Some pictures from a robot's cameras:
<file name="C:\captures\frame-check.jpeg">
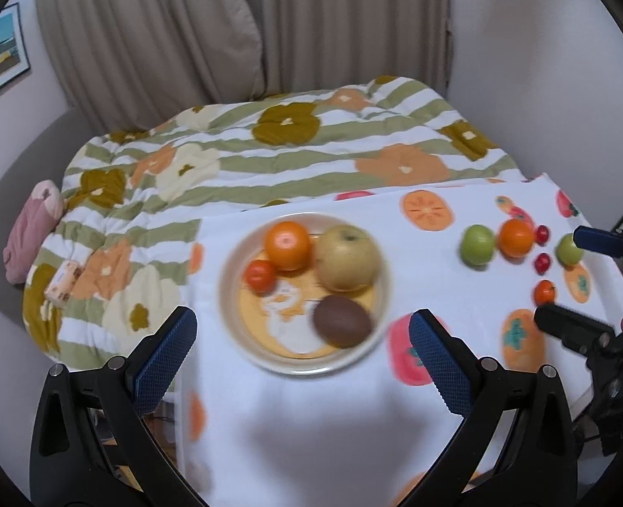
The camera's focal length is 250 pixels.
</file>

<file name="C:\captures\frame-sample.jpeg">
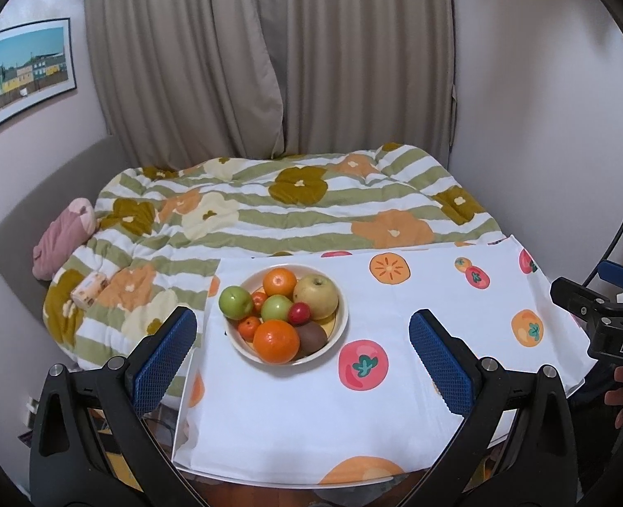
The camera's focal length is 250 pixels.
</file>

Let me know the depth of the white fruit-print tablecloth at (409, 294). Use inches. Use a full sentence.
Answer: In camera coordinates, the white fruit-print tablecloth at (409, 294) has a depth of 17.1 inches.
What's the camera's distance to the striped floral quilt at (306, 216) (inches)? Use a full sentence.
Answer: From where the picture was taken, the striped floral quilt at (306, 216) is about 36.6 inches away.
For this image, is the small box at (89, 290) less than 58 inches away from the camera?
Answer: yes
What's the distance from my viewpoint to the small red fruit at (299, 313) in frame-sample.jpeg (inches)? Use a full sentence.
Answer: Relative to the camera, the small red fruit at (299, 313) in frame-sample.jpeg sits at a depth of 13.8 inches.
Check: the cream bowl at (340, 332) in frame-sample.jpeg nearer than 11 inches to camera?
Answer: no
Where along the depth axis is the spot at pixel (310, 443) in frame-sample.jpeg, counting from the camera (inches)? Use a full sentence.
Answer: Measured from the camera, the spot at pixel (310, 443) in frame-sample.jpeg is 10.3 inches away.
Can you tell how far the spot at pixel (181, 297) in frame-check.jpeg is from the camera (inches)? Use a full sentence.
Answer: Seen from the camera, the spot at pixel (181, 297) in frame-check.jpeg lies at a depth of 20.8 inches.
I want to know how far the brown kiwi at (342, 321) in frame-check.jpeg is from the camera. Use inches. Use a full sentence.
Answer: The estimated depth of the brown kiwi at (342, 321) in frame-check.jpeg from the camera is 8.9 inches.
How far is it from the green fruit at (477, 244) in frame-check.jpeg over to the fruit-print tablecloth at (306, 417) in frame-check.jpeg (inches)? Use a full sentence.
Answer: The real-world distance between the green fruit at (477, 244) in frame-check.jpeg and the fruit-print tablecloth at (306, 417) in frame-check.jpeg is approximately 10.8 inches.
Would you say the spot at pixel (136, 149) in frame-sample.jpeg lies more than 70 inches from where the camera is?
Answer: no
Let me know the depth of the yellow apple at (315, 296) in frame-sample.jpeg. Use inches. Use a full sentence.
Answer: Seen from the camera, the yellow apple at (315, 296) in frame-sample.jpeg lies at a depth of 14.6 inches.
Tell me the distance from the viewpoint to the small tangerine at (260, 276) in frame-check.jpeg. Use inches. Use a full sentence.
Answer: From where the picture was taken, the small tangerine at (260, 276) in frame-check.jpeg is about 10.7 inches away.
